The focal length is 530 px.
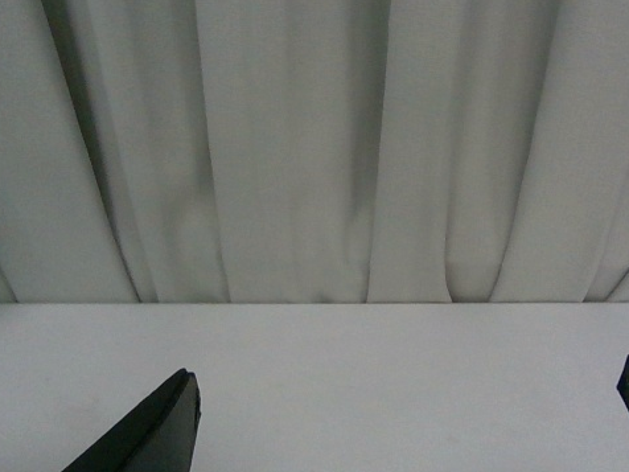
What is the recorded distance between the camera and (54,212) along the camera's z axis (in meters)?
0.504

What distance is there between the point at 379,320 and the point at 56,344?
320 mm

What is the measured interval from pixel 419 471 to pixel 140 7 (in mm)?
399

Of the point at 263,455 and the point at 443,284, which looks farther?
the point at 443,284

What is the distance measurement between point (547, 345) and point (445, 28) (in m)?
0.308

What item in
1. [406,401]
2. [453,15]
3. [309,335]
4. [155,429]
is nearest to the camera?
[155,429]

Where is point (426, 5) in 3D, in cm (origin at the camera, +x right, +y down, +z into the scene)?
(7.9, -16.2, 37.0)

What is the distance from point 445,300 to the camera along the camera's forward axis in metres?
0.549

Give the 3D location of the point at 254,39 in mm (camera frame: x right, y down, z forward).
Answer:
(-44, -145, 395)

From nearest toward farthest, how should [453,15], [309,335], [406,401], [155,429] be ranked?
1. [155,429]
2. [453,15]
3. [406,401]
4. [309,335]

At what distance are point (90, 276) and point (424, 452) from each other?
0.377 m

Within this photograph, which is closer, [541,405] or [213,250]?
[541,405]

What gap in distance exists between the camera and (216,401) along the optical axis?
17.71 inches

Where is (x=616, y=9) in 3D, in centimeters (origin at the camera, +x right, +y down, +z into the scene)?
(21.3, -16.0, 36.2)

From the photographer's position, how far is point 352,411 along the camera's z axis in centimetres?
43.3

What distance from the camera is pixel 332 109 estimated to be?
43.3cm

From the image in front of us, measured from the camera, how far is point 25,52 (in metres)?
0.419

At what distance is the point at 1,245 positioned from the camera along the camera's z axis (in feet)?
1.741

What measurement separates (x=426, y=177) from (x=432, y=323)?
0.161 meters

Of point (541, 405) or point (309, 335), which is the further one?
point (309, 335)

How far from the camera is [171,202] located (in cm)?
49.6

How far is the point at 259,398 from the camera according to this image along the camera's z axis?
1.477 feet

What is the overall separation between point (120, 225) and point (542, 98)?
1.303 feet
